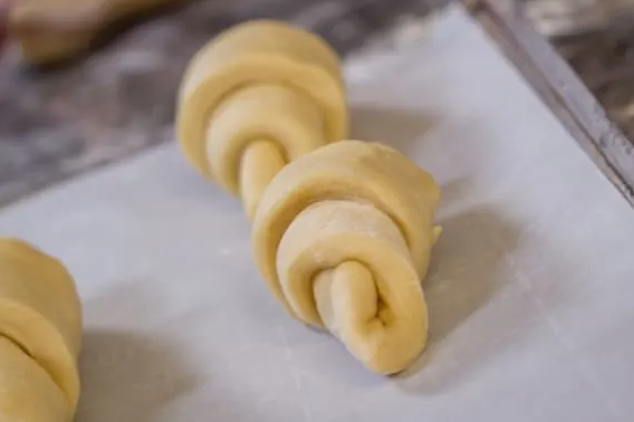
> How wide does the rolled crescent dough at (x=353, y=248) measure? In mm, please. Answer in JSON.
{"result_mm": 43}
